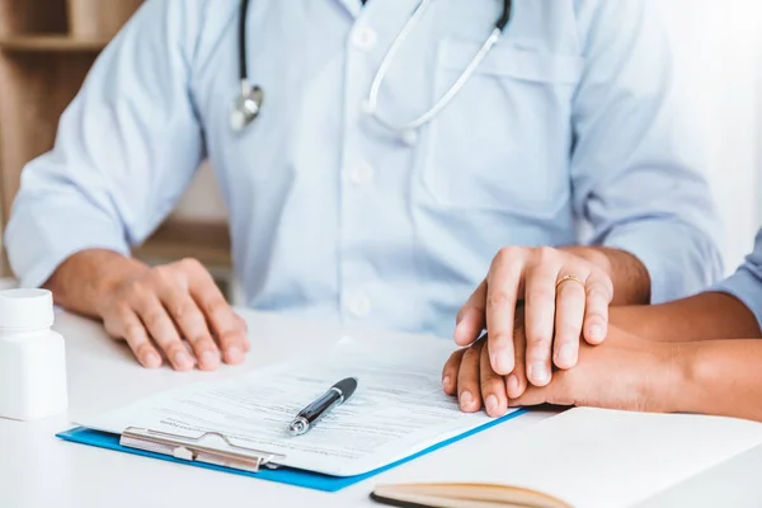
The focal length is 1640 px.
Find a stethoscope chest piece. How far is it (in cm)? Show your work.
Position in the image: (247, 107)
Endpoints: (234, 130), (257, 86)
Size in pixels = sqrt((257 - 234)^2 + (130 - 86)^2) = 50 px
Real size: about 5.4 cm
Depth = focal length * real size / size in pixels = 1640 * 5.4 / 50 = 177.1 cm
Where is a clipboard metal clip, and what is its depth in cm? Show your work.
Position in the image: (201, 448)
Endpoints: (121, 436), (281, 461)
Size in pixels = sqrt((281 - 121)^2 + (461 - 436)^2) = 162 px
Real size: about 11.1 cm
Depth = focal length * real size / size in pixels = 1640 * 11.1 / 162 = 112.4 cm
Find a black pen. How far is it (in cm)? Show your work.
Position in the image: (323, 405)
Endpoints: (290, 432), (356, 380)
Size in pixels = sqrt((356 - 290)^2 + (432 - 380)^2) = 84 px
Real size: about 6.2 cm
Depth = focal length * real size / size in pixels = 1640 * 6.2 / 84 = 121.0 cm
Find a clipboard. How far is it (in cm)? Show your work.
Position in the image: (239, 455)
Endpoints: (56, 436), (521, 413)
Size in pixels = sqrt((521 - 56)^2 + (436 - 413)^2) = 466 px
Real size: about 31.9 cm
Depth = focal length * real size / size in pixels = 1640 * 31.9 / 466 = 112.3 cm
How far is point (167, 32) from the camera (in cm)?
186.8
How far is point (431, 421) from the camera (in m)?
1.198
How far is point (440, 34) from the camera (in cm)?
174.3
